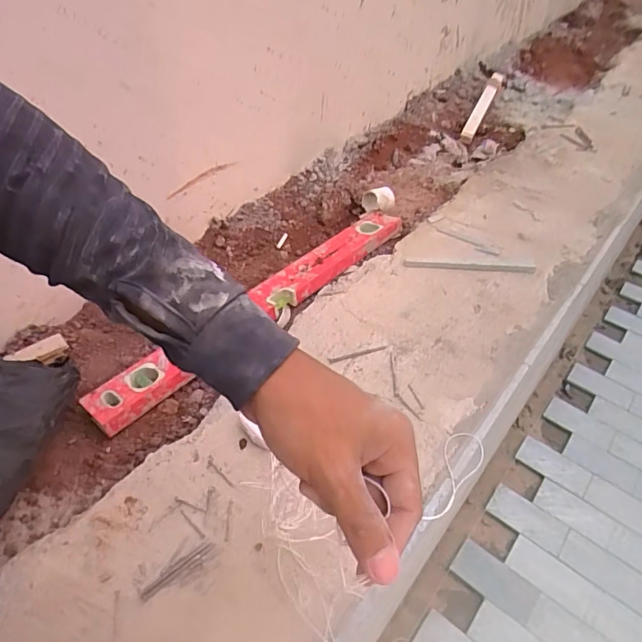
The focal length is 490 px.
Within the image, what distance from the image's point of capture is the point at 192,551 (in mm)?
470

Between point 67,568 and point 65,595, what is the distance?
24mm

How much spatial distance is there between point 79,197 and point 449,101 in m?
1.123

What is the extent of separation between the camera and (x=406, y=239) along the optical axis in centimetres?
81.7

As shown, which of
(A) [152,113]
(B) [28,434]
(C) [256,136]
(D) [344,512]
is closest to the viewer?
(D) [344,512]

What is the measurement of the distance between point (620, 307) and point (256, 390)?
6.896ft

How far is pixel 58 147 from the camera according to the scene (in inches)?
9.49

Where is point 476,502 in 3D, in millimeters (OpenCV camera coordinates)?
(425, 498, 1344)

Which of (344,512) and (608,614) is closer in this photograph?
(344,512)

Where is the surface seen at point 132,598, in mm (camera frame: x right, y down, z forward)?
(-170, 250, 442)

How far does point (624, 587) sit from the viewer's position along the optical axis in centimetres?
120.5

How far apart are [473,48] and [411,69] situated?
11.60 inches

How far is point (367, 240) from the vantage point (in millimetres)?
824

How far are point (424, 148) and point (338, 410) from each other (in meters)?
0.949

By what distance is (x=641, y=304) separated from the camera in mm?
1962

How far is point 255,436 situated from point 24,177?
0.374 metres

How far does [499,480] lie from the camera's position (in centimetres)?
139.0

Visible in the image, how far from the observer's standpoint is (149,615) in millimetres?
434

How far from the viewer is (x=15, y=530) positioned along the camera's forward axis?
51.3 centimetres

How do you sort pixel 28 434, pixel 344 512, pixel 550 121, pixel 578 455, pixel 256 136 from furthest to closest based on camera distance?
pixel 578 455, pixel 550 121, pixel 256 136, pixel 28 434, pixel 344 512

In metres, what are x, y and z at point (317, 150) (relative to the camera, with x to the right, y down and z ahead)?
(-0.007, -0.330, 0.951)

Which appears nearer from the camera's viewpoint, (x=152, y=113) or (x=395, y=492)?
(x=395, y=492)
